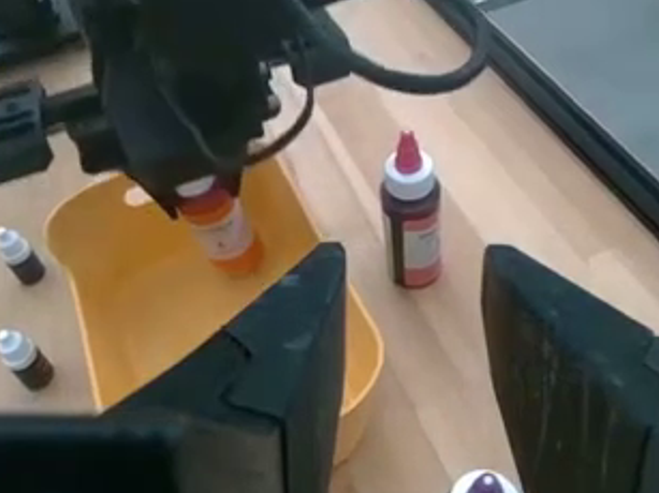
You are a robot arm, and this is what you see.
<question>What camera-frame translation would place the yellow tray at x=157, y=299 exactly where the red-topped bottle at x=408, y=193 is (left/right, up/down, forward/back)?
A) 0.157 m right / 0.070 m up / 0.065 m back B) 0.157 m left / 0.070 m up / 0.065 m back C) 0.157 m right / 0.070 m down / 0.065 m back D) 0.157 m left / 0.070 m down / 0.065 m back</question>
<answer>A</answer>
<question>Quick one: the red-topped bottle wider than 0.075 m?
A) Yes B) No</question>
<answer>B</answer>
